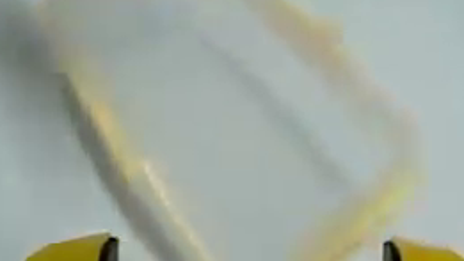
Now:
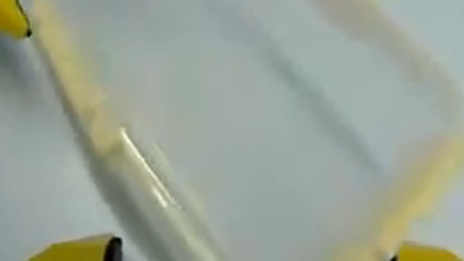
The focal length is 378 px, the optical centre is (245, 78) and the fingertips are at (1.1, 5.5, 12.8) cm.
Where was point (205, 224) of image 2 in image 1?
[194, 230]
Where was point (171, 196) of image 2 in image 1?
[165, 200]
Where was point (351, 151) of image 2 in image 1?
[319, 170]
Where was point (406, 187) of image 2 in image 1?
[362, 201]
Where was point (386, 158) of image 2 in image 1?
[350, 176]
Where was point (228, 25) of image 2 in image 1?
[221, 62]
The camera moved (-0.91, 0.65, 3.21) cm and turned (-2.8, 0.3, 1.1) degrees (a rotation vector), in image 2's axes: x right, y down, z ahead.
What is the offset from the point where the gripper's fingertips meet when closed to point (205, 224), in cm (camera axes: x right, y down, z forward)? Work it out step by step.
Match in image 1: (194, 230)
Lens distortion: too large to triangulate
Estimated depth ≈ 14.7 cm
Right of the camera ≈ -1.7 cm
Down from the camera ≈ 6.0 cm
From the fingertips = (right, down, depth) − fingertips = (-1.7, 6.0, 14.7) − (1.1, 5.5, 12.8) = (-2.8, 0.5, 1.9) cm
Between the fingers? no
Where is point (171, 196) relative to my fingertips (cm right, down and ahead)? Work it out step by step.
Match in image 1: (165, 200)
Lens distortion: too large to triangulate
Estimated depth ≈ 15.2 cm
Right of the camera ≈ -3.1 cm
Down from the camera ≈ 5.0 cm
From the fingertips = (right, down, depth) − fingertips = (-3.1, 5.0, 15.2) − (1.1, 5.5, 12.8) = (-4.2, -0.5, 2.4) cm
Between the fingers? no
